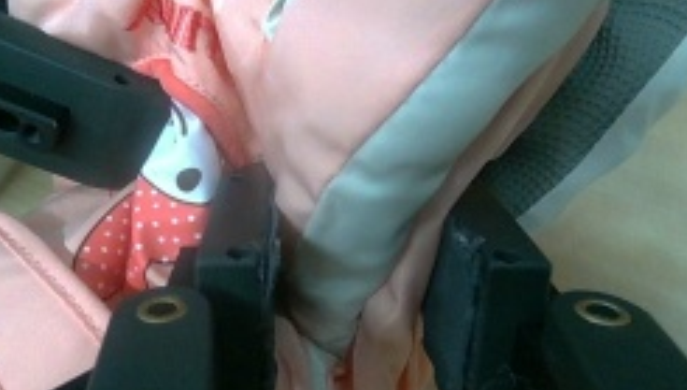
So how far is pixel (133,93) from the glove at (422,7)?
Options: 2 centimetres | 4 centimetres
4 centimetres
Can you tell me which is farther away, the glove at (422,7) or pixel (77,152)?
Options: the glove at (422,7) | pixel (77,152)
pixel (77,152)
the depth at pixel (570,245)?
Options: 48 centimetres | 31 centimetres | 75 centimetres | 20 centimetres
20 centimetres
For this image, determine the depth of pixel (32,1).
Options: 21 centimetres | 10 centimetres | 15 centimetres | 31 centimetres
10 centimetres
